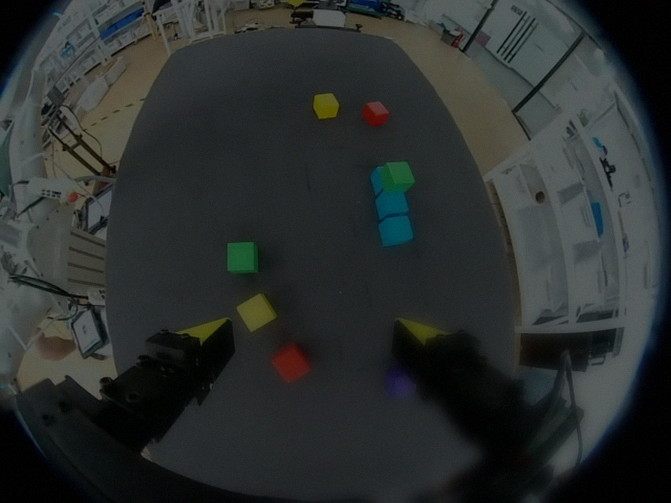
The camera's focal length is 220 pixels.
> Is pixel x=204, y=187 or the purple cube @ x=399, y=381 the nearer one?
purple cube @ x=399, y=381
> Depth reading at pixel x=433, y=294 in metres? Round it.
0.27
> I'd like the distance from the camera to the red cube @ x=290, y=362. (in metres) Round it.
0.20
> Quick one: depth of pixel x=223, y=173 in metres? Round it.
0.27
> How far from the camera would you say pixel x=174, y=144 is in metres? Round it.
0.27
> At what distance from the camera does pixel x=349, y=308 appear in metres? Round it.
0.25
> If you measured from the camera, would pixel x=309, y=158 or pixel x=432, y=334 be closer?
pixel x=432, y=334
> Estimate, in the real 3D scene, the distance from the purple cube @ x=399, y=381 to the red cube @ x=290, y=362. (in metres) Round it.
0.13
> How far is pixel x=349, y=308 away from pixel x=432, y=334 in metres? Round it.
0.18
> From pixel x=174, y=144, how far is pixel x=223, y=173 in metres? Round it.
0.12
